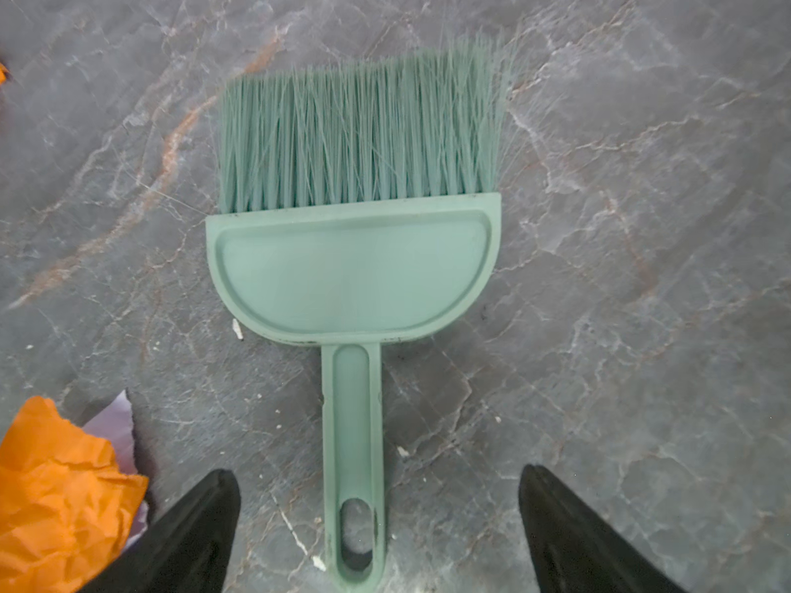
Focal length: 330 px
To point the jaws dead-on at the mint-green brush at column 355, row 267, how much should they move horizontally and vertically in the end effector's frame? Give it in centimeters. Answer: Left by 0.8 centimeters and up by 3.6 centimeters
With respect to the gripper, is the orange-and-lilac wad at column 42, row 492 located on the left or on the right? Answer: Left
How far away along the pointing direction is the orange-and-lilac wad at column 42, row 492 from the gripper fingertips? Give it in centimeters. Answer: 1.8 centimeters
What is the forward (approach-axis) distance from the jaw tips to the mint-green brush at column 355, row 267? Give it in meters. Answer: 0.065 meters
